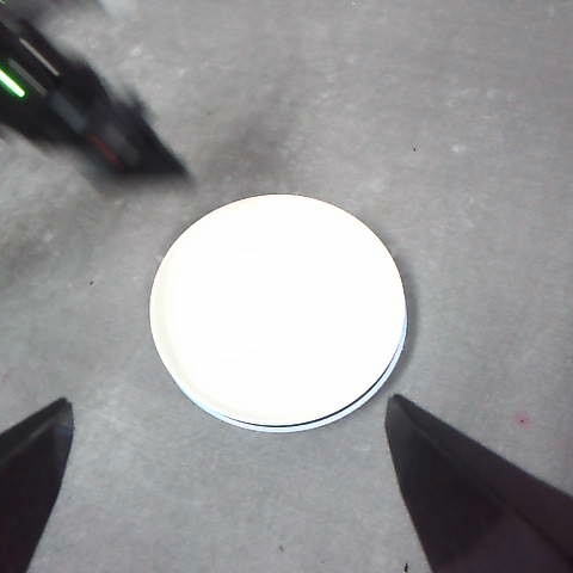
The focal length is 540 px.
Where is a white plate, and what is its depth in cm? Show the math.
Position in the image: (279, 299)
Endpoints: (151, 312), (405, 312)
Span in pixels = 405 - 151 = 254 px
Physical span ~ 20.8 cm
Depth = focal length * physical span / span in pixels = 540 * 20.8 / 254 = 44.2 cm
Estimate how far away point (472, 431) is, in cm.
38.9
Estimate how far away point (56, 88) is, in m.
0.33
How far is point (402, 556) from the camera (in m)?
0.35
